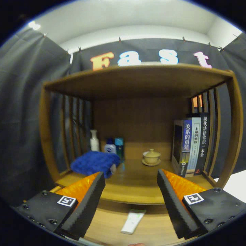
### Range to the spot at pixel x=224, y=150?
70.1 centimetres

### Where along the depth axis is the blue cloth at x=94, y=163, counting from the camera?
42.4 centimetres

### Figure out whether the countertop at x=135, y=186 or the lidded cup at x=152, y=157 is nearer the camera.
the countertop

